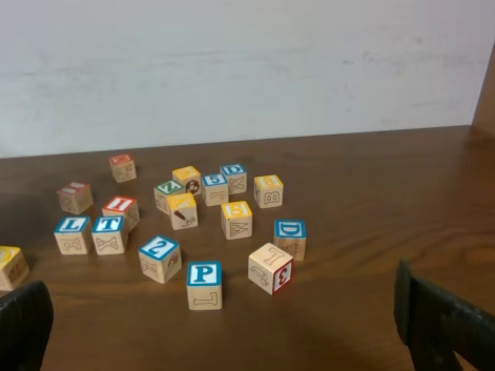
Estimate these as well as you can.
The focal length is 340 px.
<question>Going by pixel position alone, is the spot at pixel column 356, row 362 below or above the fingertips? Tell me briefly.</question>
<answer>In the image, the spot at pixel column 356, row 362 is below the fingertips.</answer>
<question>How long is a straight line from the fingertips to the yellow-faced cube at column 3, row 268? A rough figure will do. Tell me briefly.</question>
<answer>The yellow-faced cube at column 3, row 268 is 0.30m away.</answer>
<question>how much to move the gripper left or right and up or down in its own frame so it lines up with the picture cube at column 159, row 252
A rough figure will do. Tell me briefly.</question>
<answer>Move 0.06m left and 0.12m down.</answer>
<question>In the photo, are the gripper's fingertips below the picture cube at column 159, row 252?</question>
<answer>Yes.</answer>
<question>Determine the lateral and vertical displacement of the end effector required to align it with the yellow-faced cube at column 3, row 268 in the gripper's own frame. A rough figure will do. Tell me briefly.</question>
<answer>The gripper should go 0.20m left and 0.13m down.</answer>
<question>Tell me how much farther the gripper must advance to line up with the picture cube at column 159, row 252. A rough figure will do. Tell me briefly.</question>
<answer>That'd be 0.20m.</answer>
